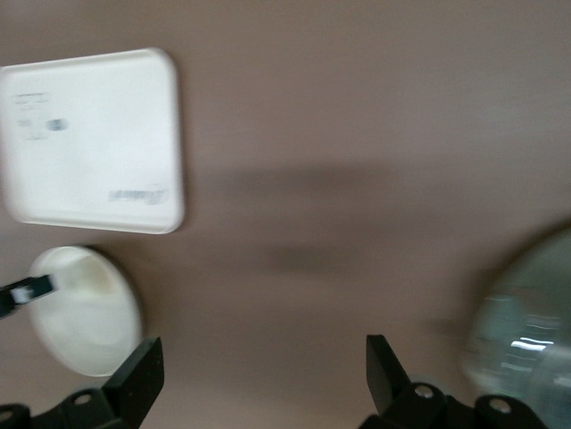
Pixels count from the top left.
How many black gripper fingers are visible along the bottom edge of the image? There are two black gripper fingers.
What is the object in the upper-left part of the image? It is a white, rectangular, tray-like item with rounded corners.
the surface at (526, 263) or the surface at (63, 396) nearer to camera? The surface at (526, 263).
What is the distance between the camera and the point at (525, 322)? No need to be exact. Around 25 cm.
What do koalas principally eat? Eucalyptus leaves.
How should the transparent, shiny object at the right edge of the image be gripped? Gently, without excessive force.
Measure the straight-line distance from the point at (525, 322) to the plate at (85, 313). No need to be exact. Around 56 cm.
